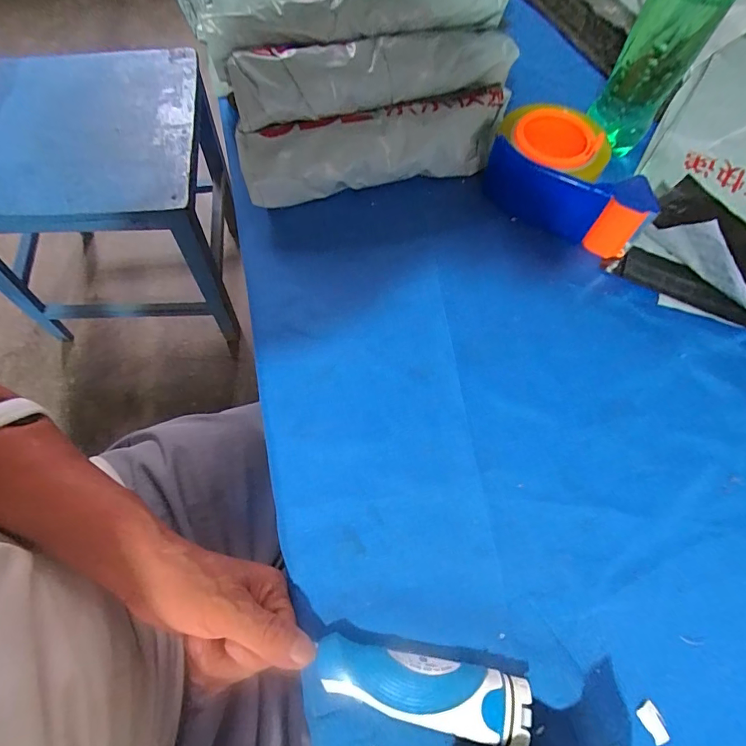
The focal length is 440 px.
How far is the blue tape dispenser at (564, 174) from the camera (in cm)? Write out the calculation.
Edges: (495, 136), (655, 215)
Actual size ~ 17.0 cm
Size in pixels = sqrt((655 - 495)**2 + (215 - 136)**2) = 178 px
Depth = focal length * actual size / size in pixels = 440 * 17.0 / 178 = 42.0 cm
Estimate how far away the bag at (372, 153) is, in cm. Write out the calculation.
Edges: (240, 169), (498, 127)
Actual size ~ 25.4 cm
Size in pixels = sqrt((498 - 240)**2 + (169 - 127)**2) = 261 px
Depth = focal length * actual size / size in pixels = 440 * 25.4 / 261 = 42.8 cm
